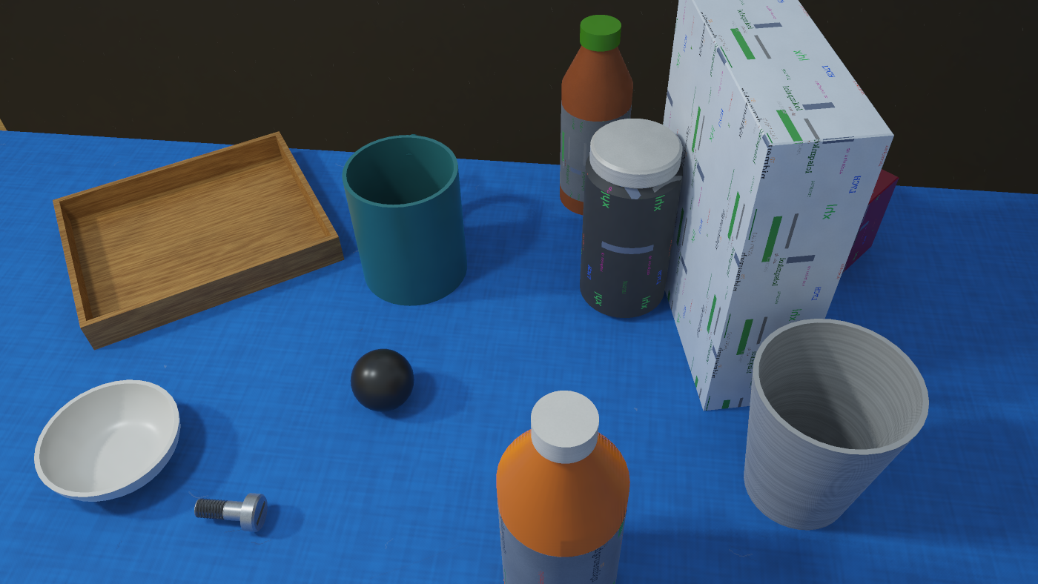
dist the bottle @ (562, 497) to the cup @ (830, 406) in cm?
22.5

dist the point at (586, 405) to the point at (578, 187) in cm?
34.7

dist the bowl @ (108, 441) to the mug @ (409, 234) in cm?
24.5

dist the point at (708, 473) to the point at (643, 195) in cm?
18.4

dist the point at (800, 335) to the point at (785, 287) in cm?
2.9

